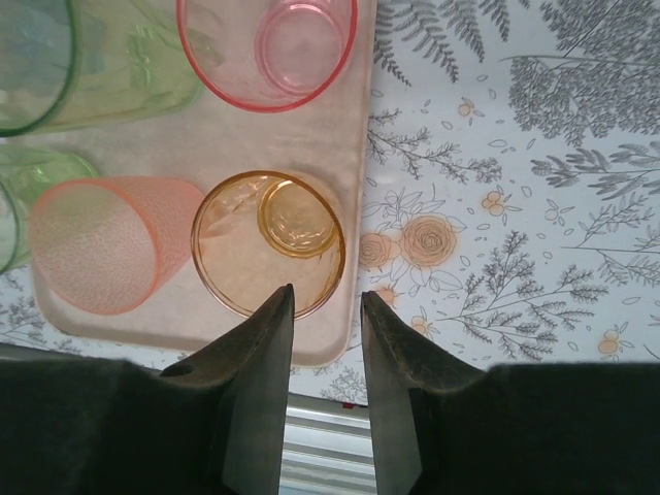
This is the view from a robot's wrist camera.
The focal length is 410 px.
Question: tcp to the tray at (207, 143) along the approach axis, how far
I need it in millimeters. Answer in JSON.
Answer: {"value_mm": 163}

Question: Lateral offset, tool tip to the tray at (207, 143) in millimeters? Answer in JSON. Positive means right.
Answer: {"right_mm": -89}

